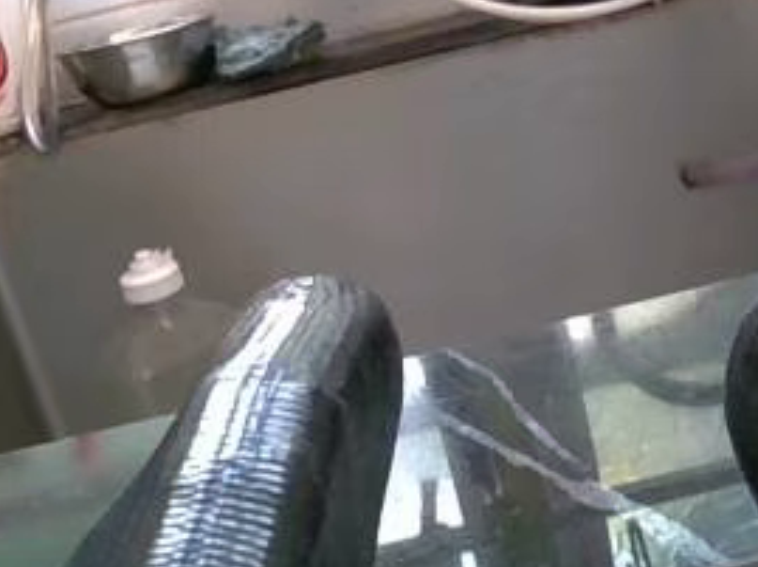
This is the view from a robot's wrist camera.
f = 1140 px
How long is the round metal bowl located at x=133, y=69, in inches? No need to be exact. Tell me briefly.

The overall length of the round metal bowl located at x=133, y=69 works out to 3 inches.

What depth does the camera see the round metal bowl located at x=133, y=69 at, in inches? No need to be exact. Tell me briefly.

The distance between the lens and the round metal bowl located at x=133, y=69 is 22 inches.

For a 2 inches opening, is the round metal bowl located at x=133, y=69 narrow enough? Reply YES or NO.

YES

